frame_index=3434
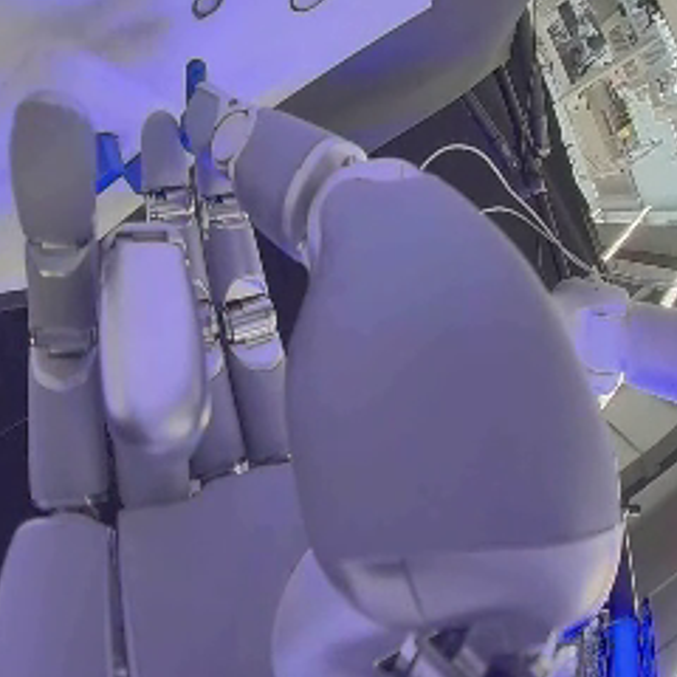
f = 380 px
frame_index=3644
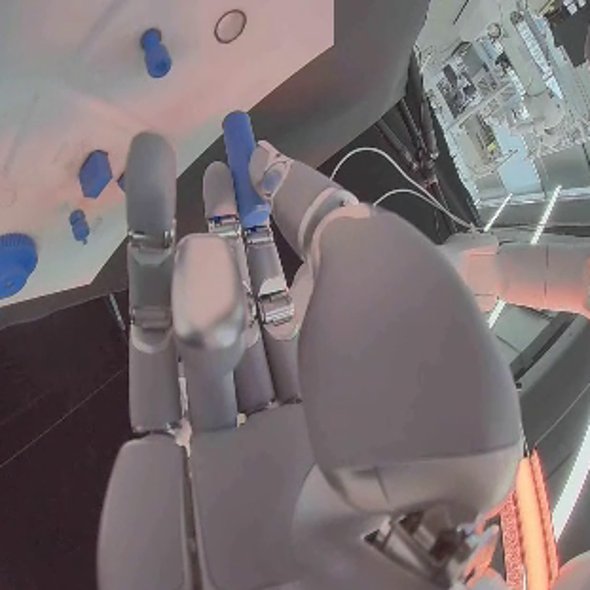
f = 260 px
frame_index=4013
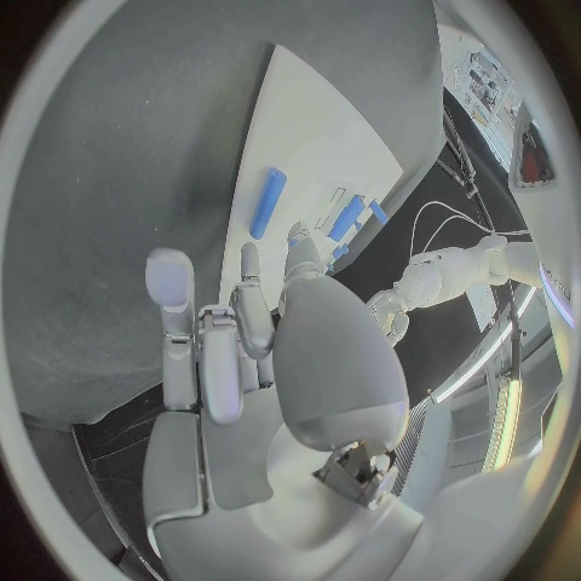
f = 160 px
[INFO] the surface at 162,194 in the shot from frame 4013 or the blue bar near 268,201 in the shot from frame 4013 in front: The surface at 162,194 in the shot from frame 4013.
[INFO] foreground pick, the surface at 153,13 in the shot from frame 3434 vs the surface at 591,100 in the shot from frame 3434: The surface at 153,13 in the shot from frame 3434.
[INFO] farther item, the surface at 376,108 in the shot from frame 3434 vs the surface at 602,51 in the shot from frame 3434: The surface at 602,51 in the shot from frame 3434.
